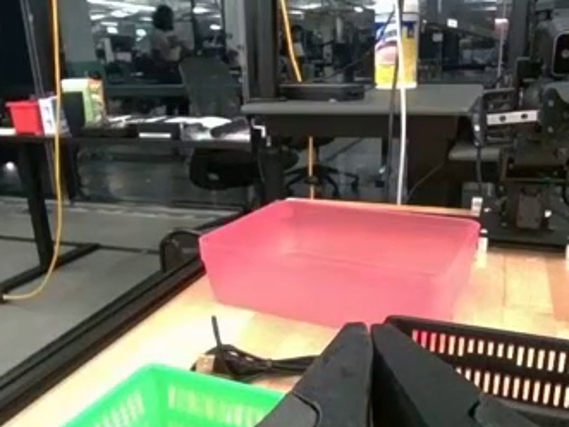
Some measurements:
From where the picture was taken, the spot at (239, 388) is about 13 in away.
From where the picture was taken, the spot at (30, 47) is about 148 in away.
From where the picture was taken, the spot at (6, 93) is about 162 in away.
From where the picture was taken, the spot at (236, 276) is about 22 in away.
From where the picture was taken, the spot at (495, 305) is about 22 in away.
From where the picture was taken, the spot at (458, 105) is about 42 in away.
